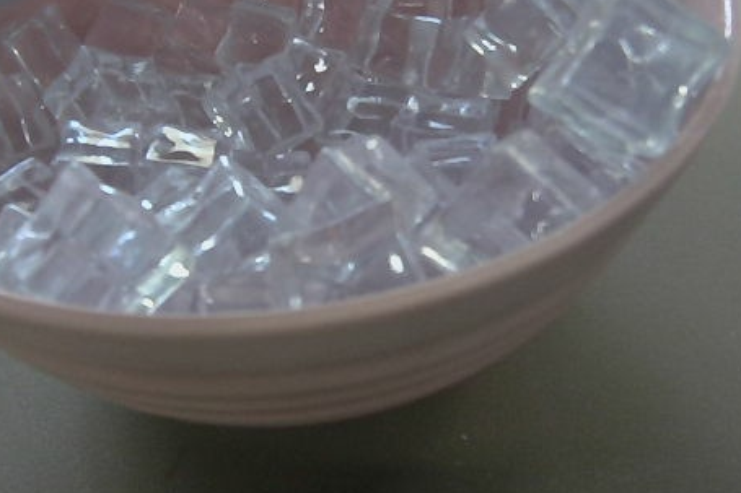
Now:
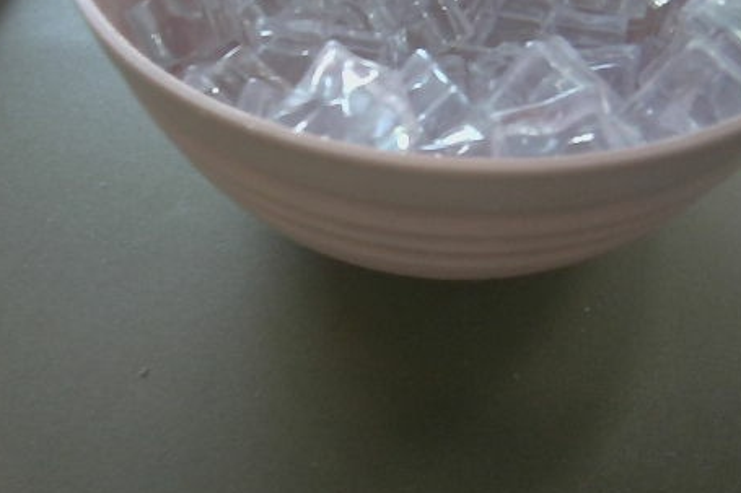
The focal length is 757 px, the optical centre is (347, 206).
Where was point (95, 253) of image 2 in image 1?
hidden
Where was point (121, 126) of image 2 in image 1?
hidden
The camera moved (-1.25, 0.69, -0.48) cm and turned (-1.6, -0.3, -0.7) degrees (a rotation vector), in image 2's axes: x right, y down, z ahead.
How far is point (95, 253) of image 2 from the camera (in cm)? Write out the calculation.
In image 1: hidden, so can't triangulate
Estimated depth ≈ 23.5 cm
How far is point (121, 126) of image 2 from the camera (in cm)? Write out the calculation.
In image 1: hidden, so can't triangulate
Estimated depth ≈ 27.3 cm
